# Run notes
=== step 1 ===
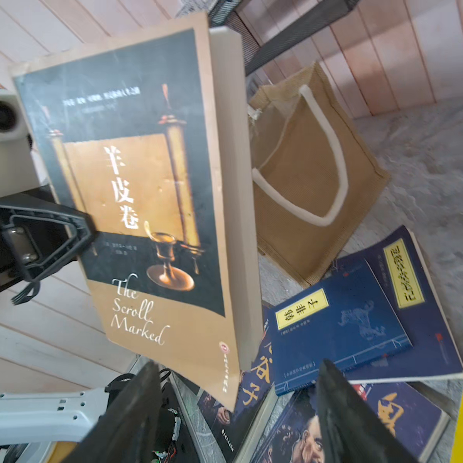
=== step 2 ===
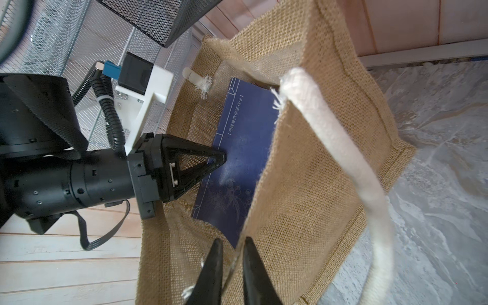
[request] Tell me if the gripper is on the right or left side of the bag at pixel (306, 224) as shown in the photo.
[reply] left
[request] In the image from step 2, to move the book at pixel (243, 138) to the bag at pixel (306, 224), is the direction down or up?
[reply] down
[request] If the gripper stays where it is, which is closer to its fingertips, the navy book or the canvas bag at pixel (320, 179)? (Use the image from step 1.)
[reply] the navy book
